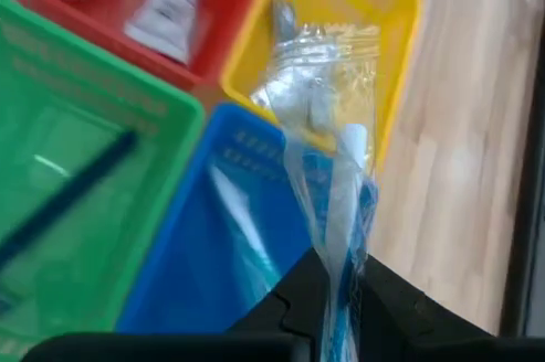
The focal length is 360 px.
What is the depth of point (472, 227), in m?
0.357
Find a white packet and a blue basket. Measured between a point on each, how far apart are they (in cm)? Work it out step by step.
White packet: at (159, 27), depth ≈ 21.9 cm
Blue basket: at (186, 299), depth ≈ 21.9 cm
Gap across the image ≈ 16.9 cm
Depth gap = 21.9 - 21.9 = 0.0 cm
Total distance = √(gap across the image² + depth gap²) = √(16.9² + 0.0²) = 16.9 cm
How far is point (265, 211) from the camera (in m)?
0.249
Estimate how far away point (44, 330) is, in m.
0.183
